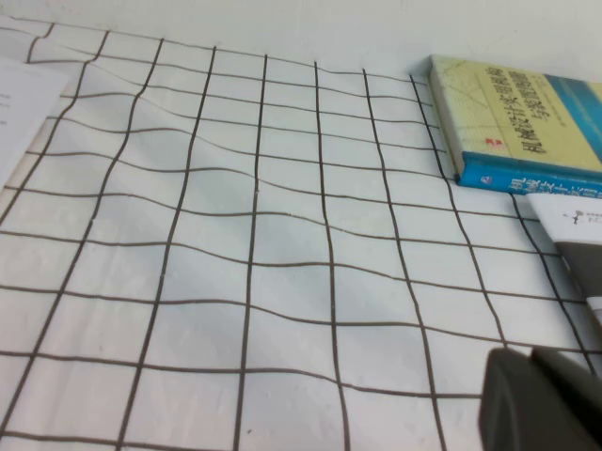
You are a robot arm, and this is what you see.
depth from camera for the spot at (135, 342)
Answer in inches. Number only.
10.9
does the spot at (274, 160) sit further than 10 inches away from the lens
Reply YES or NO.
YES
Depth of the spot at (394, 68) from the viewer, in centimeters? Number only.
55.4
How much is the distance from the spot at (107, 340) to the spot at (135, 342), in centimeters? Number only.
1.3
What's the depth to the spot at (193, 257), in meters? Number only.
0.324
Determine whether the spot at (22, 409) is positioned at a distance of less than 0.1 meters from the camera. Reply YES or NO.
NO
